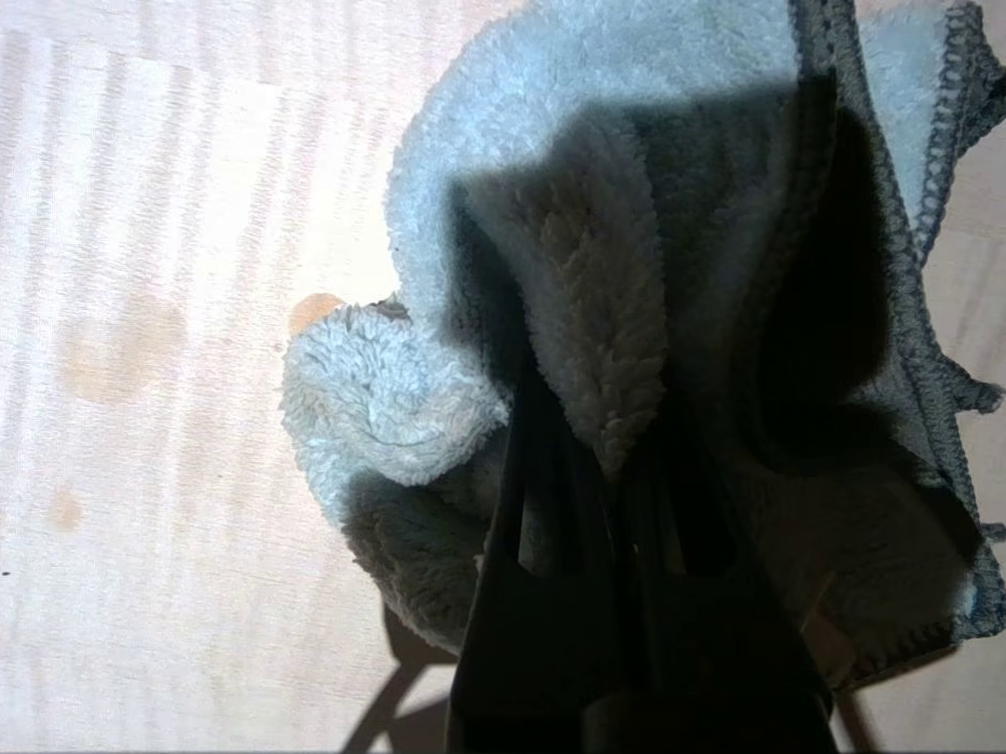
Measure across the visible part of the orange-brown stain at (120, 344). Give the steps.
Physical size ≈ 1.6 cm
Edges: (108, 320), (143, 386)
Apparent size = √((143 − 108)² + (386 − 320)²) = 75 px
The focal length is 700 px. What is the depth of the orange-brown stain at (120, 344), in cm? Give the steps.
Distance from the camera = focal length × physical size ÷ apparent size = 700 × 1.6 ÷ 75 = 14.9 cm
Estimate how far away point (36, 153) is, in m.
0.148
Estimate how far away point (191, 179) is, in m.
0.149
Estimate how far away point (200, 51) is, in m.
0.141
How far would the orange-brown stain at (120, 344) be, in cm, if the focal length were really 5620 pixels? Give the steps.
Distance from the camera = focal length × physical size ÷ apparent size = 5620 × 1.6 ÷ 75 = 119.9 cm
